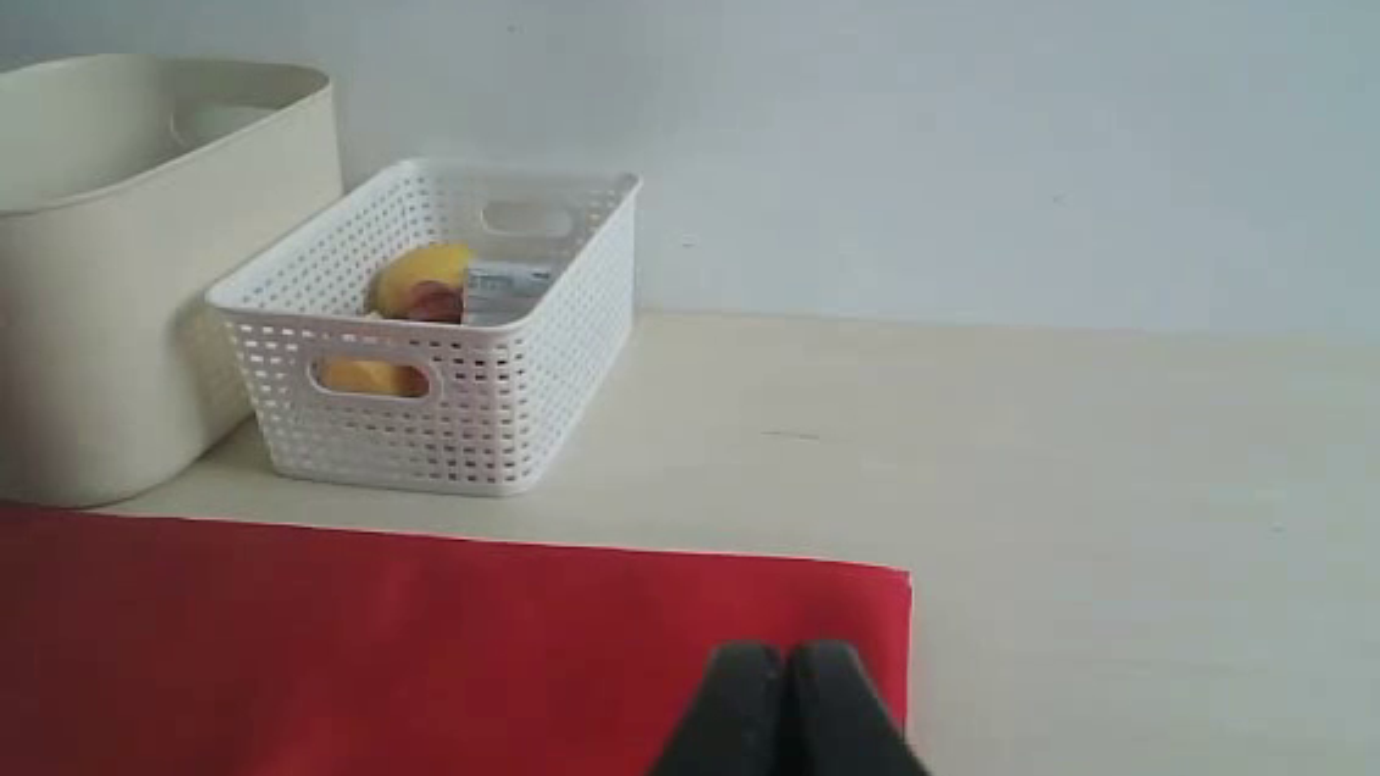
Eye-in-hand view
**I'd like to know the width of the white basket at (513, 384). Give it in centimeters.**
21.3 centimetres.

